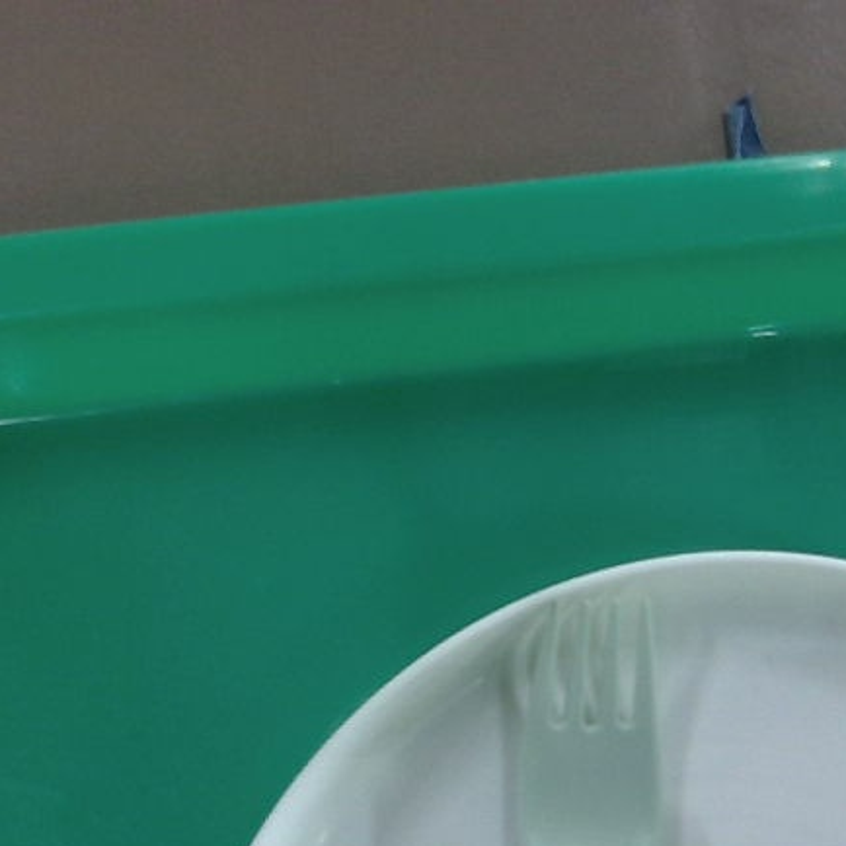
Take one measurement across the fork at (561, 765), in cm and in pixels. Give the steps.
True span: about 2.7 cm
Edge pixels: (507, 767), (657, 763)
Span in the image = sqrt((657 - 507)^2 + (767 - 763)^2) = 150 px
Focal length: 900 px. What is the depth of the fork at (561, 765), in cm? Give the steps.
Distance from the camera = focal length * true span / span in the image = 900 * 2.7 / 150 = 16.2 cm
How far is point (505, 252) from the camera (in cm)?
14.4
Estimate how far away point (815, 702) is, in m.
0.164
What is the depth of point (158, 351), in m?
0.155
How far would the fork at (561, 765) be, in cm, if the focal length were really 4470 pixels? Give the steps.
Distance from the camera = focal length * true span / span in the image = 4470 * 2.7 / 150 = 80.5 cm
